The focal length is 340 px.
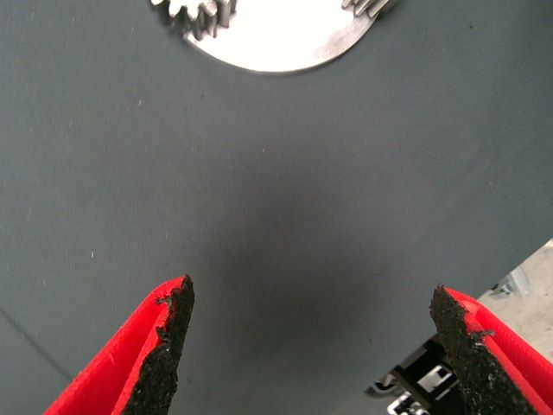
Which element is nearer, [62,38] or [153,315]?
[153,315]

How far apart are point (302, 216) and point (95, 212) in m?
0.110

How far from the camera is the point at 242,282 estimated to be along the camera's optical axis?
0.190 metres

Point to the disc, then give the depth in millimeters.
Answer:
(276,39), 173 millimeters

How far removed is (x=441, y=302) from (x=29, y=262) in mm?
187

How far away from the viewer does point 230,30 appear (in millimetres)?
167

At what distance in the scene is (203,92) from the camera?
17.5cm

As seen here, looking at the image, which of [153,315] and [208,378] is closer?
[153,315]

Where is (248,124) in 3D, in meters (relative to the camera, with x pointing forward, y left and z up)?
(0.181, 0.018, 0.047)

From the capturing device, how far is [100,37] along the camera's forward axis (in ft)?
0.533

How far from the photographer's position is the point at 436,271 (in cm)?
21.6

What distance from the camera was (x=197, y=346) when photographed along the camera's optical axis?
18.9 centimetres

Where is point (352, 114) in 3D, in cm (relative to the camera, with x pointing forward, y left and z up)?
(19.3, -4.0, 5.6)

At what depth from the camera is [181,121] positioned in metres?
0.174

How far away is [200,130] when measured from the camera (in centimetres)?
17.6

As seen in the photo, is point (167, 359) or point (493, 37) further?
point (493, 37)

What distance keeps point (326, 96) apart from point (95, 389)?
171 mm

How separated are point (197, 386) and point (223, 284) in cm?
6.2
